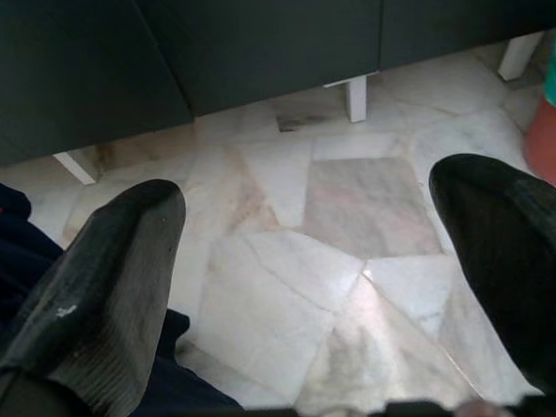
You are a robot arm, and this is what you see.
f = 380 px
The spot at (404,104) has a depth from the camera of 937 mm.
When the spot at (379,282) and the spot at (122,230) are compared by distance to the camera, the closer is the spot at (122,230).
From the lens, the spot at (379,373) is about 658 mm away.
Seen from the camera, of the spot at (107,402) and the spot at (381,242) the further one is the spot at (381,242).
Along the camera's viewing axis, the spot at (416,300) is 706 mm out.
